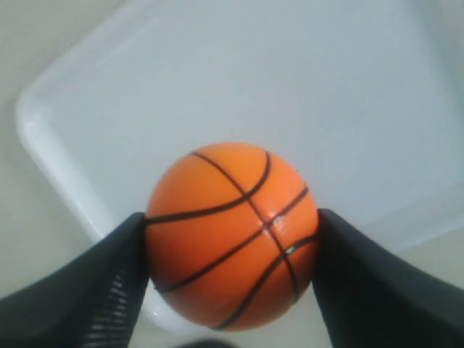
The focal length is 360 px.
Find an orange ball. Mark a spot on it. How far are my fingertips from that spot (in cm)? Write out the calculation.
Where the fingertips would meet: pixel (235, 253), depth ≈ 12.0 cm
Orange ball: pixel (233, 212), depth ≈ 9.8 cm
Ahead = object depth - fingertip depth = 9.8 - 12.0 = -2.2 cm
Right of the fingertips ≈ -0.1 cm
Down from the fingertips ≈ -1.7 cm
Straight-line distance = √(ahead² + right² + down²) = √((-2.2)² + (-0.1)² + (-1.7)²) = 2.8 cm
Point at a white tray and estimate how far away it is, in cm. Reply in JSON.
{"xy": [338, 85], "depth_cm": 19.7}
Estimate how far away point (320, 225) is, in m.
0.11
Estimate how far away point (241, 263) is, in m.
0.10
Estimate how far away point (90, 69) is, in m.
0.23
